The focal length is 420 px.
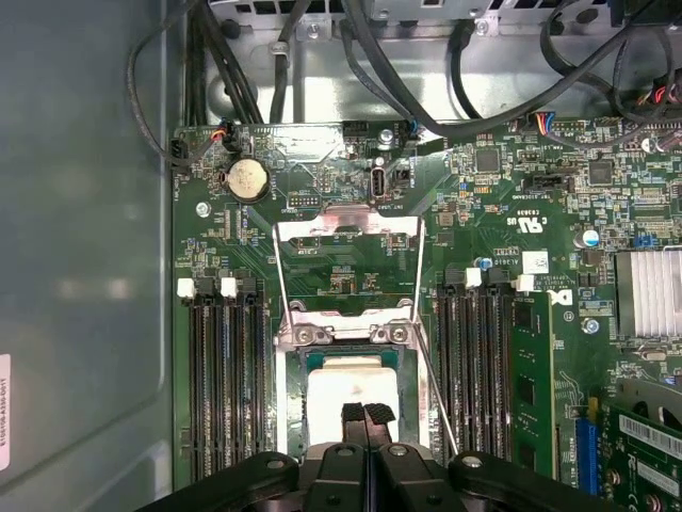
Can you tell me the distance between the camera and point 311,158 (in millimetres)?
217

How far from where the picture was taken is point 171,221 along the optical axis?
216 millimetres

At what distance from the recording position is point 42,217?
0.125m

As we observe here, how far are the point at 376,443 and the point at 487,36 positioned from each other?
22.1 centimetres

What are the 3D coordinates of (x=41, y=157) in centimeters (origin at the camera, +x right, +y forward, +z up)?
(-8.8, 12.4, 3.1)

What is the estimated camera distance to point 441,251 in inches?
8.42

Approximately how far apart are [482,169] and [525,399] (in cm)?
11.3

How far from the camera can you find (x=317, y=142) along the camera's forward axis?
0.715 feet

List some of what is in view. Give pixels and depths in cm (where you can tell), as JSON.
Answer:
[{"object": "thin wire locking lever", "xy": [436, 394]}, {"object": "cpu cover", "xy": [346, 225], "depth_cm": 21.1}]

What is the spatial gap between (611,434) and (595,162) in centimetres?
13.1

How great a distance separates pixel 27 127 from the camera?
118 mm

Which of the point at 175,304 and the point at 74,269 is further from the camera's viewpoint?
the point at 175,304

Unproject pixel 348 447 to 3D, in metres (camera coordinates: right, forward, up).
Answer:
(0.003, 0.112, -0.049)

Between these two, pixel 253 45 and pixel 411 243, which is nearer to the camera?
pixel 411 243

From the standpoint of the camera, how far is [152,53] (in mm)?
199

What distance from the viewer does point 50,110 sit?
128 mm

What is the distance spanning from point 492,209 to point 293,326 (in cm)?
11.7

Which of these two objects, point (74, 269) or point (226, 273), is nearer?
point (74, 269)
